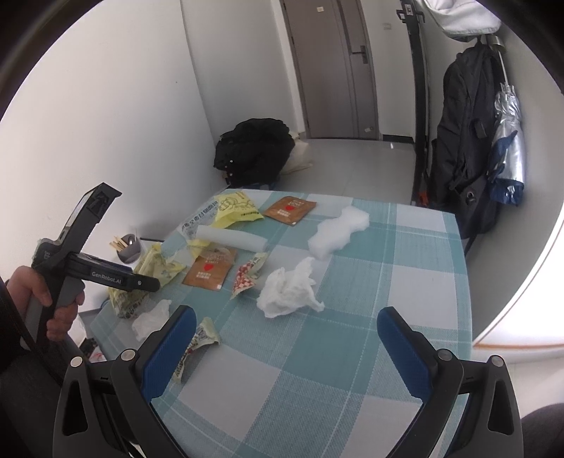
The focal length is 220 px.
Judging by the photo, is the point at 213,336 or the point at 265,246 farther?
the point at 265,246

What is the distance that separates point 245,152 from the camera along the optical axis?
1011mm

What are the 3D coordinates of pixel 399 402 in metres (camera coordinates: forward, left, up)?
(0.115, -0.084, -0.118)

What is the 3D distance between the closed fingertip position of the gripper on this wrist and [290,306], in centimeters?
6.2

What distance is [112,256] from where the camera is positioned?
72.8cm

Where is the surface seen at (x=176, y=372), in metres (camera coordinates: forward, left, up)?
(0.156, 0.102, -0.117)

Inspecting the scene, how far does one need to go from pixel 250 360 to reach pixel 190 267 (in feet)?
0.52

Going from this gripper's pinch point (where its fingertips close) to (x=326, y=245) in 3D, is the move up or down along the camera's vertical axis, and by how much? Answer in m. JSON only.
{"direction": "up", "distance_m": 0.036}

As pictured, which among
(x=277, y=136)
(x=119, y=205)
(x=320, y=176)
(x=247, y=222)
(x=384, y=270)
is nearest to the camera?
(x=384, y=270)

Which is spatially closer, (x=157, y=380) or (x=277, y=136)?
(x=157, y=380)

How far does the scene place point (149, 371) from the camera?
0.184 ft

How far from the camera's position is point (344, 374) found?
14.6cm

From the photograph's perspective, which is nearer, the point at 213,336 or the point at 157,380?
the point at 157,380

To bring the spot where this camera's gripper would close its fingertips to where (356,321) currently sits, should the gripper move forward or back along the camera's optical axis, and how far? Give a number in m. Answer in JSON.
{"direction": "forward", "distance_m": 0.050}

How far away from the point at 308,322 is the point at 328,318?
18 mm

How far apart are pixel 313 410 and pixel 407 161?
183.5cm

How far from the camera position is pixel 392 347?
82 millimetres

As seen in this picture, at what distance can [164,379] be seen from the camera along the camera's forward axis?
0.211 feet

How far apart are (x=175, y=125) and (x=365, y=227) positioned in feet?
3.62

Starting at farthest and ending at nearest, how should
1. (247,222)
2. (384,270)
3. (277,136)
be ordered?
(277,136)
(247,222)
(384,270)

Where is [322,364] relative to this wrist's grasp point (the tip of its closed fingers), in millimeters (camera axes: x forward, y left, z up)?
(27, -27, -61)

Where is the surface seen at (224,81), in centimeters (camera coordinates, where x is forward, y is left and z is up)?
(111.2, 42.8, 109.6)

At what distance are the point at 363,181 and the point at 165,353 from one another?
55.51 inches

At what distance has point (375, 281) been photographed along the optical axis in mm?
208

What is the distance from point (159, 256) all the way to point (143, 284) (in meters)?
0.06

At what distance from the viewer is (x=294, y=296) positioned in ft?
0.63

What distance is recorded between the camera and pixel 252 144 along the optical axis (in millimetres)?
1023
